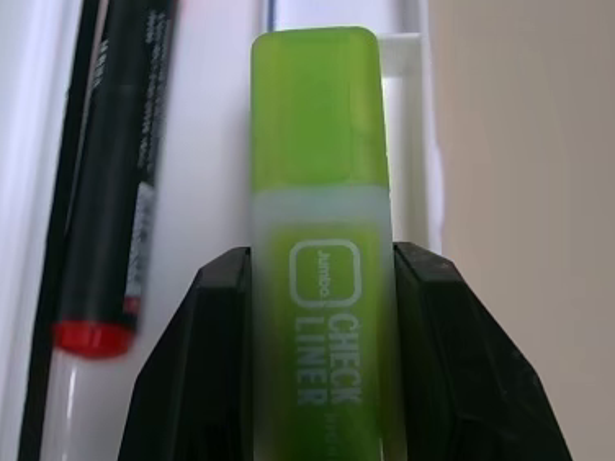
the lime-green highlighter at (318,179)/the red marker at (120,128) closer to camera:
lime-green highlighter
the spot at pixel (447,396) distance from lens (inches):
3.2
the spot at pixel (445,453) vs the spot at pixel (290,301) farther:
spot at pixel (290,301)
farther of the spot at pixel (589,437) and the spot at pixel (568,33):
spot at pixel (568,33)
